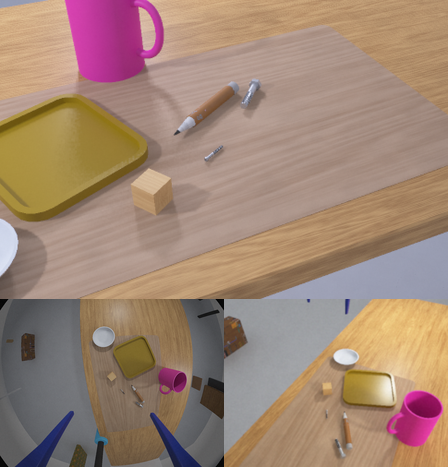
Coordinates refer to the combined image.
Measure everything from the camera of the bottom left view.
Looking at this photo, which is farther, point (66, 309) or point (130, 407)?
point (66, 309)

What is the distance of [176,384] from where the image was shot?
0.288 meters

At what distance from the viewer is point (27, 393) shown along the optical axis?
1.311 meters

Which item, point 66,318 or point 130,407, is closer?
point 130,407

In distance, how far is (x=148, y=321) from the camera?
0.272 m

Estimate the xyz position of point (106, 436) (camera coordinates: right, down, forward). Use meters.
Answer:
(-0.035, 0.344, 0.454)

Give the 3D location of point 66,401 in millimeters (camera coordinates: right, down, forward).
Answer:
(-827, 342, 1324)

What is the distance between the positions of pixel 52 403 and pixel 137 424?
5.409 ft

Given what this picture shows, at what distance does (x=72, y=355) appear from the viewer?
3.620ft

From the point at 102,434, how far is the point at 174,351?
0.620 metres

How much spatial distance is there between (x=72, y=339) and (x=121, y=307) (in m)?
1.056

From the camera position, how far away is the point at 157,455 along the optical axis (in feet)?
1.942

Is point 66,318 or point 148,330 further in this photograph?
point 66,318

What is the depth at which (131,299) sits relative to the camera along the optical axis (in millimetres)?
239

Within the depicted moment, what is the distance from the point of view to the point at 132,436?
454 mm

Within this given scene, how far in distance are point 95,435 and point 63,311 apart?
2.547 metres

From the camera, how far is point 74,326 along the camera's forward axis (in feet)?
3.186
